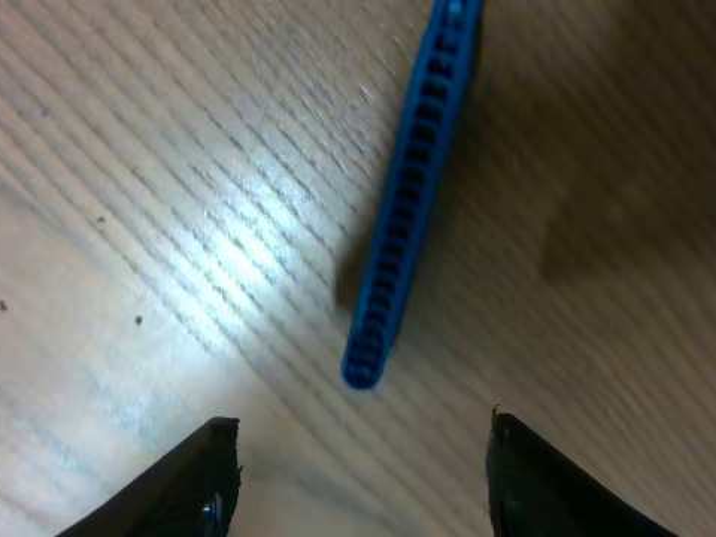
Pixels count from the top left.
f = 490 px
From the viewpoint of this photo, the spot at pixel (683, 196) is 0.111 m away.
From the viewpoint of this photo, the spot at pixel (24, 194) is 0.132 m away.
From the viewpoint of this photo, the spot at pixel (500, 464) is 0.090 m away.
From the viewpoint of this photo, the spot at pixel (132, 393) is 0.151 m away.
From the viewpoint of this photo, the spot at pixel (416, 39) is 0.105 m away.
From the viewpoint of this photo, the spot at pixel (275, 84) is 0.113 m away.
